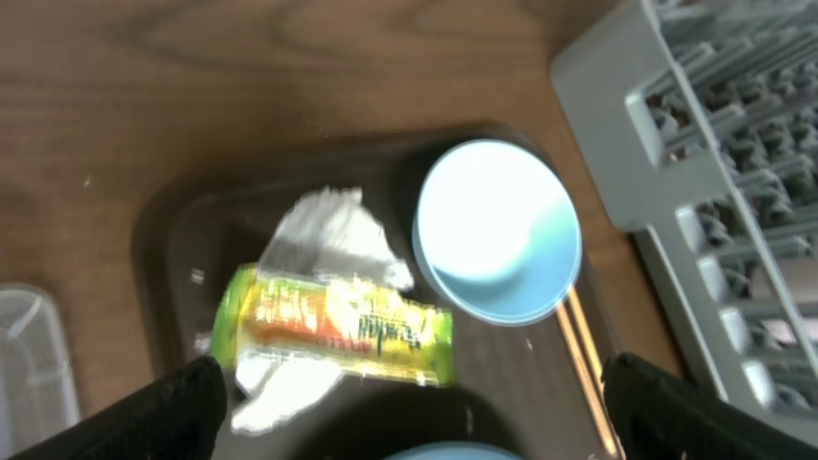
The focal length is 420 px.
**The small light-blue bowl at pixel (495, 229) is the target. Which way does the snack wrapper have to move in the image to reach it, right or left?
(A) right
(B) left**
A

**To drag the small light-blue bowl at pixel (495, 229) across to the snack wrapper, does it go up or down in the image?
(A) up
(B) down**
B

